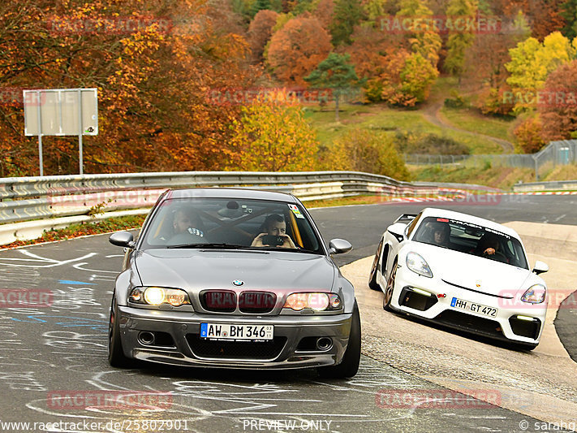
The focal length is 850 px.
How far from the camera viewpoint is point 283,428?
495cm

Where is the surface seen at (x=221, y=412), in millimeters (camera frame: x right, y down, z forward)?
(-406, 1193, 5195)

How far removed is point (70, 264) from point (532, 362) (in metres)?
6.61

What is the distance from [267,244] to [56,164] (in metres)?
23.2

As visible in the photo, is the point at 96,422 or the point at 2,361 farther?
the point at 2,361

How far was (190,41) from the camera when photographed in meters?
34.6

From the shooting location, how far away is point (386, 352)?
310 inches

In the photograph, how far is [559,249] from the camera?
19024mm

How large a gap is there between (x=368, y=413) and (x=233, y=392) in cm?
93

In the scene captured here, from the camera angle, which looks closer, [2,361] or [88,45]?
[2,361]

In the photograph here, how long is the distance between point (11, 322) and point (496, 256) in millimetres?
6301

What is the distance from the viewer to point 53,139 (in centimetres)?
2780

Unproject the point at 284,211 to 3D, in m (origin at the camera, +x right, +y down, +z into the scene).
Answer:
(-0.04, -0.04, 7.59)

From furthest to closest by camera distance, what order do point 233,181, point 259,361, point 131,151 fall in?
1. point 131,151
2. point 233,181
3. point 259,361

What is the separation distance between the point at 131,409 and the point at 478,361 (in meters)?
4.40

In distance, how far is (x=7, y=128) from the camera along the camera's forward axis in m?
25.9

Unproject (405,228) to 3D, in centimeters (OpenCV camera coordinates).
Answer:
(166, 17, 1208)

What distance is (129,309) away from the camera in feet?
19.8

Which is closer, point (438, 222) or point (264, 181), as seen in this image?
point (438, 222)

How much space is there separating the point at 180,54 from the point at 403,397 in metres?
26.7

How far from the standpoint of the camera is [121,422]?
190 inches

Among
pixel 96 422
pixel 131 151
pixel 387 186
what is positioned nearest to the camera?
pixel 96 422

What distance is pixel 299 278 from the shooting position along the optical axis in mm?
6242
